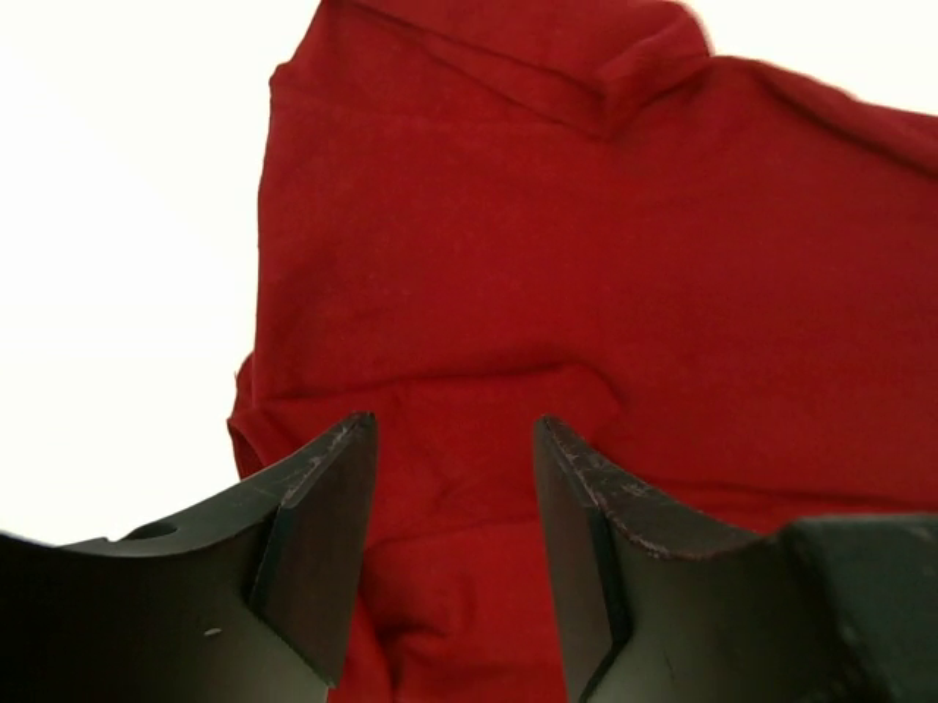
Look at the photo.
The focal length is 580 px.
Would a move to the left bring the gripper in line with the red cloth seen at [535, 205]?
=> no
Is the red cloth beyond where the jaws end up after a 3 inches advance along their pointing direction?
=> yes
